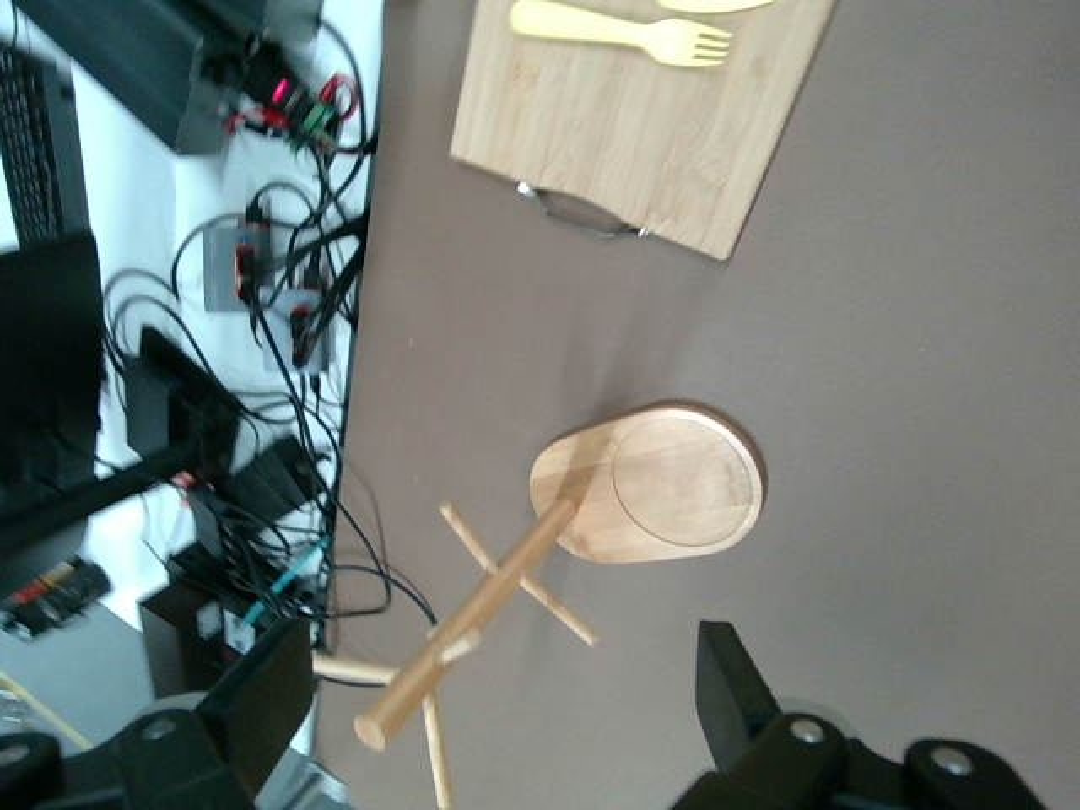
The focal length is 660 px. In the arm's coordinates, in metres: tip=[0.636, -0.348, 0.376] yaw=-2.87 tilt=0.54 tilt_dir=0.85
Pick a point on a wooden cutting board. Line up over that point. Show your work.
Wooden cutting board: at (662, 144)
Spot straight below the gripper: (764, 323)
Gap right in the picture ≈ -0.078 m
Gap up in the picture ≈ 0.126 m
Picture right, in the arm's axes = (cos(yaw), sin(yaw)) = (cos(-2.87), sin(-2.87)) = (-0.963, -0.268)
Picture up, in the arm's axes = (-sin(yaw), cos(yaw)) = (0.268, -0.963)
Move = gap right * picture right + gap up * picture up = -0.078 * (-0.963, -0.268) + 0.126 * (0.268, -0.963) = (0.109, -0.100) m
Goal = tip + move = (0.636, -0.348) + (0.109, -0.100) = (0.745, -0.448) m
Distance to move = sqrt(0.109^2 + (-0.100)^2) = 0.148 m
Lined up already (within 0.02 m)? 0.148 >= 0.02, so no
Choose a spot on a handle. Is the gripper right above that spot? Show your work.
Handle: at (613, 29)
Spot straight below the gripper: (764, 323)
Gap right in the picture ≈ -0.113 m
Gap up in the picture ≈ 0.198 m
Picture right, in the arm's axes = (cos(yaw), sin(yaw)) = (cos(-2.87), sin(-2.87)) = (-0.963, -0.268)
Picture up, in the arm's axes = (-sin(yaw), cos(yaw)) = (0.268, -0.963)
Move = gap right * picture right + gap up * picture up = -0.113 * (-0.963, -0.268) + 0.198 * (0.268, -0.963) = (0.162, -0.160) m
Goal = tip + move = (0.636, -0.348) + (0.162, -0.160) = (0.798, -0.508) m
Distance to move = sqrt(0.162^2 + (-0.160)^2) = 0.228 m
Lined up (within 0.02 m)? 0.228 >= 0.02, so no
